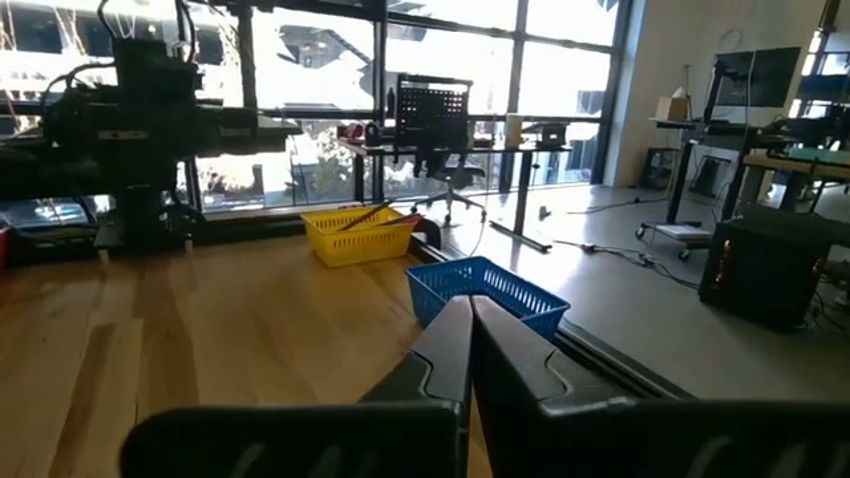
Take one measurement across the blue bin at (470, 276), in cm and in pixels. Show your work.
Actual size ~ 16.5 cm
Edges: (410, 287), (569, 305)
Apparent size = sqrt((569 - 410)**2 + (305 - 287)**2) = 160 px
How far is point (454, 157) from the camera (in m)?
3.758
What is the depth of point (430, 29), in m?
3.869
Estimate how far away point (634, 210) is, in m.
4.420
